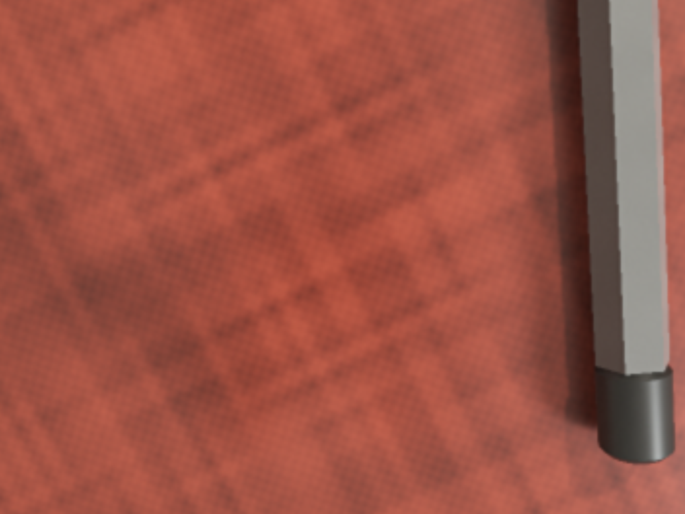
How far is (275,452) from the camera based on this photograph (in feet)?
0.410

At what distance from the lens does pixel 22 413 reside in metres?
0.123

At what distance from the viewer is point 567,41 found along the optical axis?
0.114 metres

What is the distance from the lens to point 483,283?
12.0cm

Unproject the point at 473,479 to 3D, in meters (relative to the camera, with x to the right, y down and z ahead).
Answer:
(0.021, 0.035, 0.126)

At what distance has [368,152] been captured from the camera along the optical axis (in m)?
0.116

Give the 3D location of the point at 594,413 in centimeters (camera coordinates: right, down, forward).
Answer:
(3.9, 2.4, 12.4)

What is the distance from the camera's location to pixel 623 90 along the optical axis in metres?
0.105

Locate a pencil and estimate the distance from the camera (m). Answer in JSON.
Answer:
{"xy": [621, 113], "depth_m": 0.106}

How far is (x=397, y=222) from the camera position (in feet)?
0.388

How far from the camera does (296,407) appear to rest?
124 millimetres
